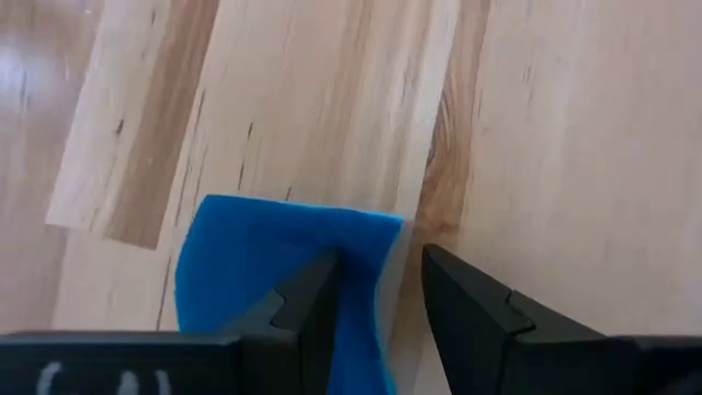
Input: how much distance between gripper fingers and the blue wavy-edged sponge at column 263, row 252
I need it in centimeters.
Output: Roughly 4.0 centimeters
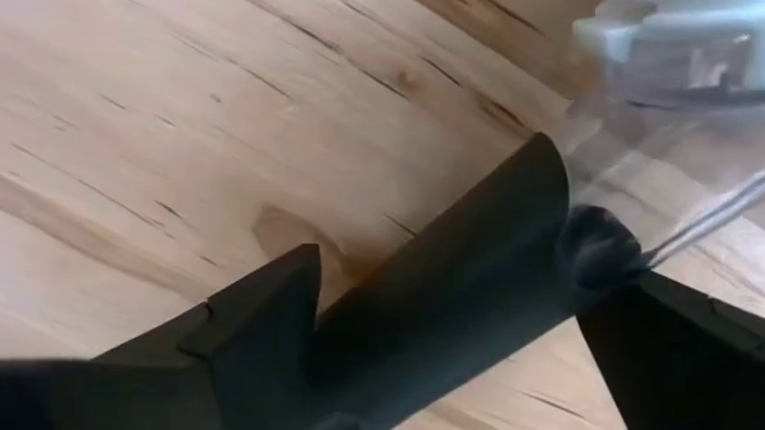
Input: how much distance between gripper fingers and the brush handle at column 442, row 266
I need it in centimeters.
Output: Roughly 1.9 centimeters
